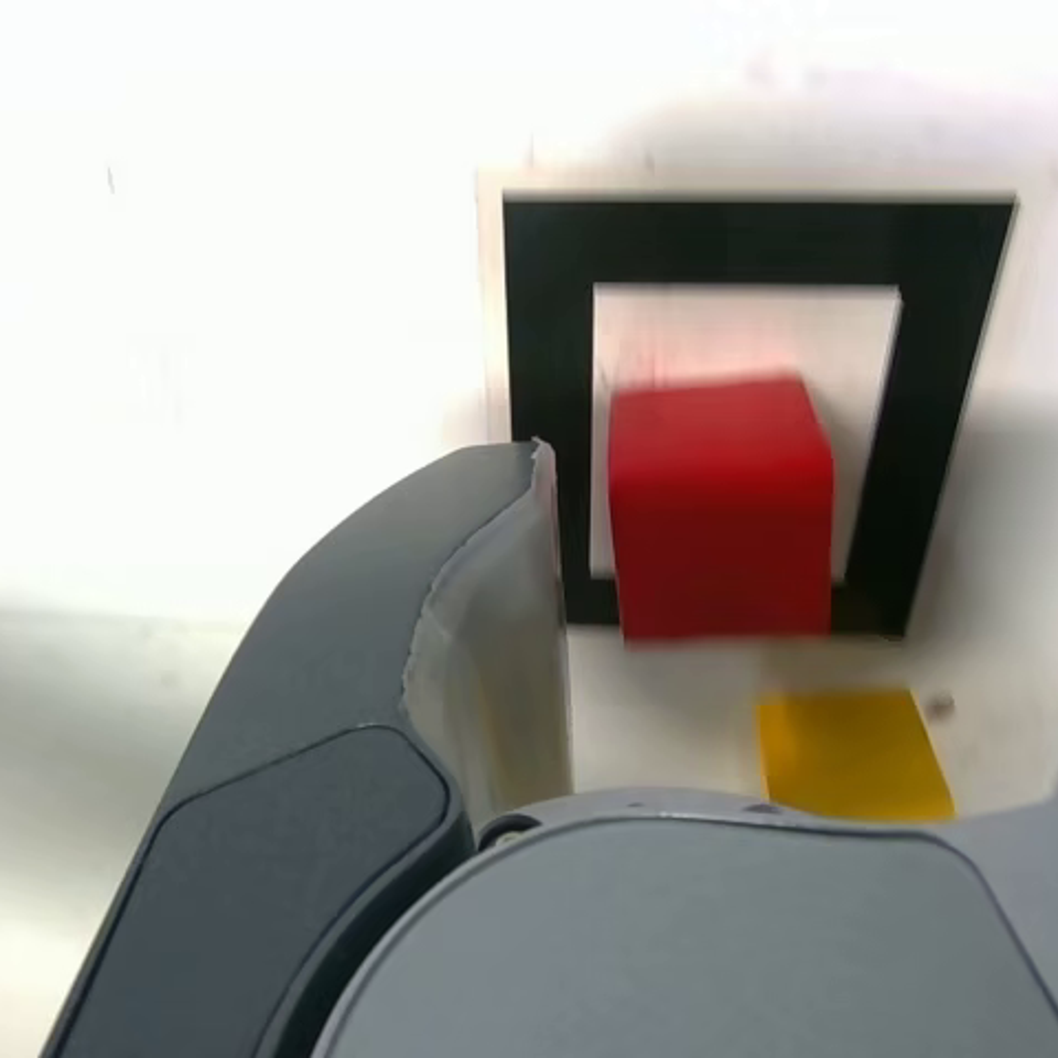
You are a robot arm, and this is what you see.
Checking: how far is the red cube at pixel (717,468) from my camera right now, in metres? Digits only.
0.150

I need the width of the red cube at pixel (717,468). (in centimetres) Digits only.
3.9

